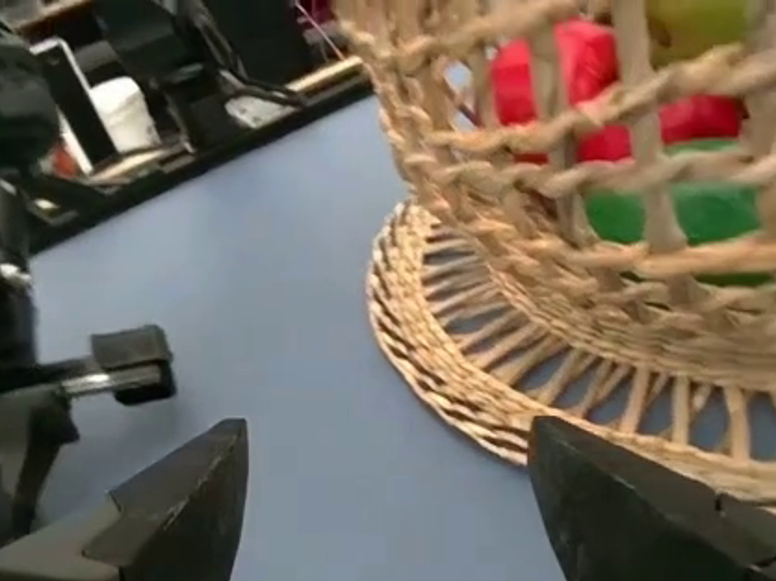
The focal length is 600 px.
lateral offset of the green lime at [711, 203] from the gripper fingers, in cm?
Estimate: 9.0 cm right.

Determine if the end effector, advanced 10 cm along its pointing direction, would still be short of the green lime at [711, 203]. Return a boolean.
False

What vertical offset, in the gripper frame, lies between the green lime at [711, 203] and the gripper's approach axis, in cm?
Go 3.4 cm up.

